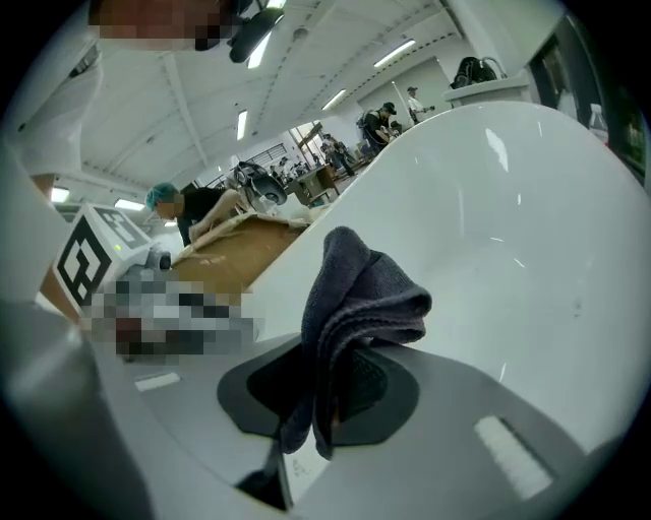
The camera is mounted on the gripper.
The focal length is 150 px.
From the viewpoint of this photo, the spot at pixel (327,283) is 0.085 metres away.
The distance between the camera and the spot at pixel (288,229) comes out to 0.397 metres.
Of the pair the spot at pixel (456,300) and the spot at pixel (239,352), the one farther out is the spot at pixel (456,300).
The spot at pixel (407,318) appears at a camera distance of 0.084 metres.
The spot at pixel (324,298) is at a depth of 0.083 metres.
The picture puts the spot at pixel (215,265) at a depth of 0.302 metres.
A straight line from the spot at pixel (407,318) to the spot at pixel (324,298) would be 0.053 metres long.
